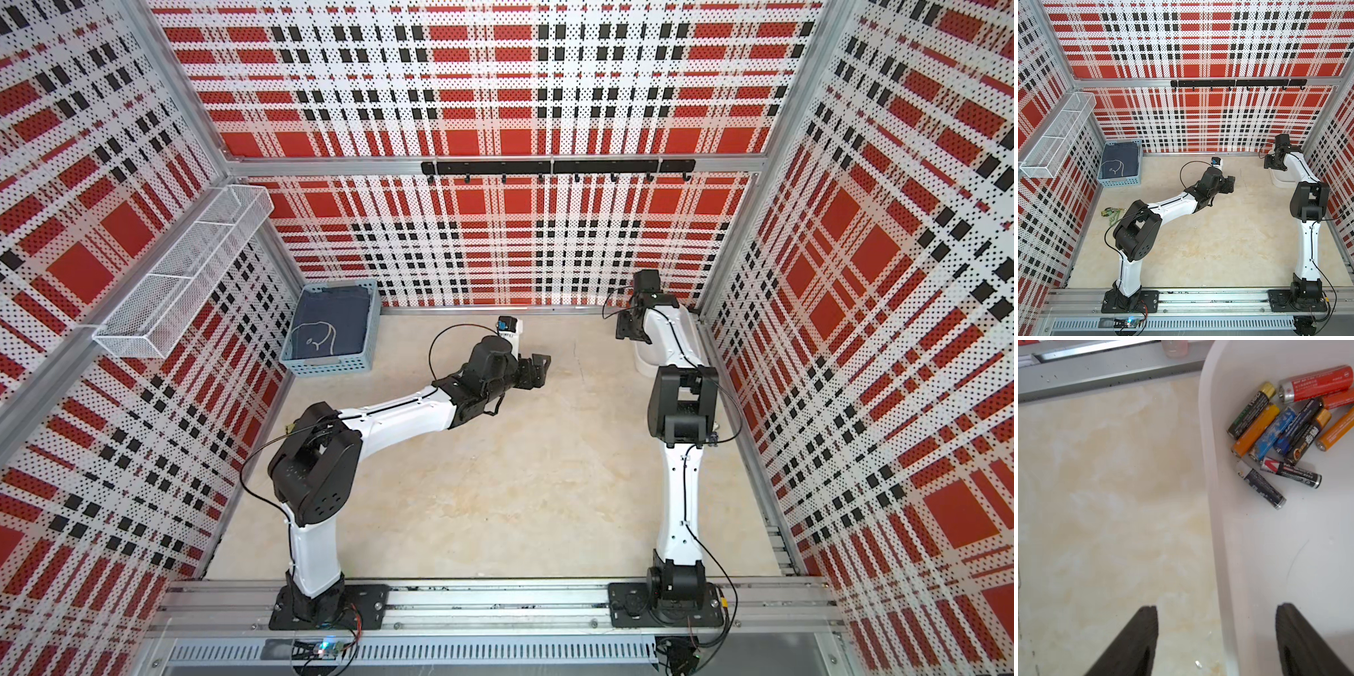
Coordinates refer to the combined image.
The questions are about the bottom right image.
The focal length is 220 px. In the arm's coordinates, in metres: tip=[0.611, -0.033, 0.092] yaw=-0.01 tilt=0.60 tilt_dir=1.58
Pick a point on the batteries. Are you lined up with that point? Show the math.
Batteries: pixel (1317, 421)
Going straight down, the gripper lands at: (1216, 583)
Gap right in the picture ~ 0.071 m
Gap up in the picture ~ 0.109 m
Picture right, in the arm's axes = (cos(yaw), sin(yaw)) = (cos(-0.01), sin(-0.01)) = (1.000, -0.010)
Picture up, in the arm's axes = (-sin(yaw), cos(yaw)) = (0.010, 1.000)
Move = gap right * picture right + gap up * picture up = 0.071 * (1.000, -0.010) + 0.109 * (0.010, 1.000) = (0.072, 0.108) m
Target = tip + move = (0.611, -0.033) + (0.072, 0.108) = (0.683, 0.075) m
Length of the move = sqrt(0.072**2 + 0.108**2) = 0.130 m
Lined up (within 0.02 m)? 0.130 >= 0.02, so no
